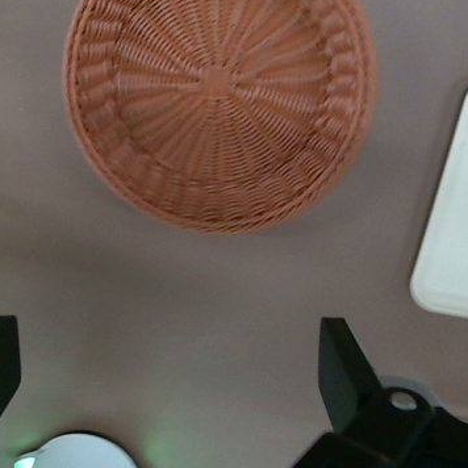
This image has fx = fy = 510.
Which direction, left or right, aligns the end effector with the basket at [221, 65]?
[a] left
[b] right
b

How far must the jaws travel forward to reach the level of the basket?
[a] 0.369 m
[b] 0.189 m
[c] 0.050 m
[d] 0.097 m
a

